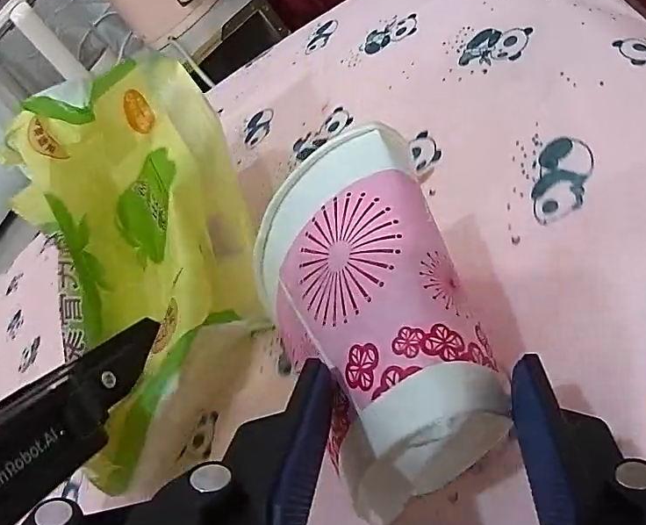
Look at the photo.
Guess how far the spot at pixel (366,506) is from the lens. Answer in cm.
Roughly 12.3 cm from the viewpoint.
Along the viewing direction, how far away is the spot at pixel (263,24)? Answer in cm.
Roughly 64.5 cm from the viewpoint.
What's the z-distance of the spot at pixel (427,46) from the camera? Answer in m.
Looks like 0.254 m.
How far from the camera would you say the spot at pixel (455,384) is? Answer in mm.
112 mm.
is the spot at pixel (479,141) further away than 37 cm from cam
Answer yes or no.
No.
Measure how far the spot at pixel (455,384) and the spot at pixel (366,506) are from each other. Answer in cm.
Just about 4.0 cm.
